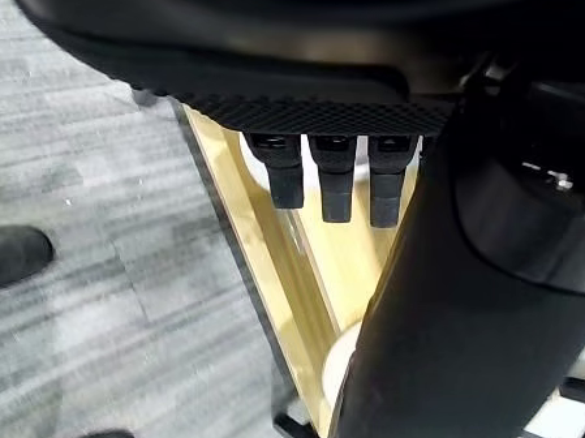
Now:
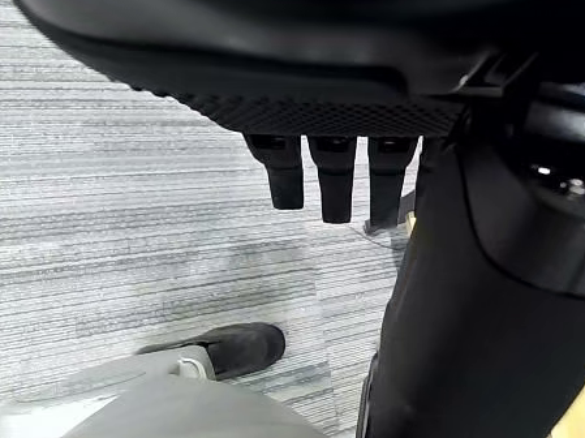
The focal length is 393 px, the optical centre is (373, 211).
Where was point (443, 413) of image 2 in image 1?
on the gripper
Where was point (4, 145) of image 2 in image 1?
out of view
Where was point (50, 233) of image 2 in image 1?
out of view
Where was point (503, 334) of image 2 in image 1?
on the gripper
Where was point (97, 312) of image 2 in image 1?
out of view
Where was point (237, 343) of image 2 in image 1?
out of view
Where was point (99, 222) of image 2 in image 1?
out of view
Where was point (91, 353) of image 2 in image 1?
out of view
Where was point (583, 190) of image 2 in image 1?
on the gripper
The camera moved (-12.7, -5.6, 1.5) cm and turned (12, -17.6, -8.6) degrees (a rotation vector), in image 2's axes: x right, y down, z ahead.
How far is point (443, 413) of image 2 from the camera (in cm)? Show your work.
Same point in image 1: it moves with the camera, so can't triangulate
Depth by eye ≈ 6.7 cm
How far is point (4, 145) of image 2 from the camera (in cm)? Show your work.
Same point in image 1: out of view, so can't triangulate
Depth by eye ≈ 47.4 cm
